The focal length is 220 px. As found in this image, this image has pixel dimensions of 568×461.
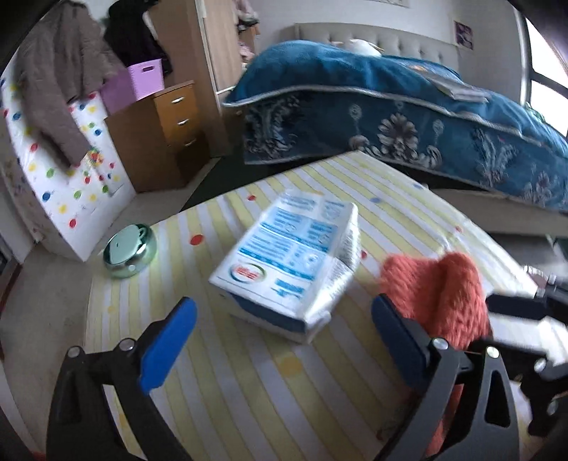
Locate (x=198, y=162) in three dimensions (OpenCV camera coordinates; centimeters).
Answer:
(-53.8, -48.8, 124.7)

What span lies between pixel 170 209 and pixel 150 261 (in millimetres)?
963

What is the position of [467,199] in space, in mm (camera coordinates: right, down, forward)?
(521, -113, 449)

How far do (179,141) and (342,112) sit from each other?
3.347 feet

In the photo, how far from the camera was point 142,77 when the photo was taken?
2.392 ft

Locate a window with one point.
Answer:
(547, 92)

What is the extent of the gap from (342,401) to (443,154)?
50.7 centimetres

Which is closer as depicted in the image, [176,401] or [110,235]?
[176,401]

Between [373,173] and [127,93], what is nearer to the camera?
[373,173]

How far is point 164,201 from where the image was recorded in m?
1.091

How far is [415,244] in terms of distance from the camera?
17.4 centimetres

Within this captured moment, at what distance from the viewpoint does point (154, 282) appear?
0.176 m

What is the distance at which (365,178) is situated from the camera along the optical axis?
0.845 ft

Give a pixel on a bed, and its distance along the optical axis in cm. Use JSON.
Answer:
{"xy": [408, 117], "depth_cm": 33.2}

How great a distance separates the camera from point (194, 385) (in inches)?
4.36

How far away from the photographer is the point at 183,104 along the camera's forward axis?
98.4 centimetres

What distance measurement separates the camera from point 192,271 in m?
0.180

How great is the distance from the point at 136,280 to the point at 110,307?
4.1 centimetres
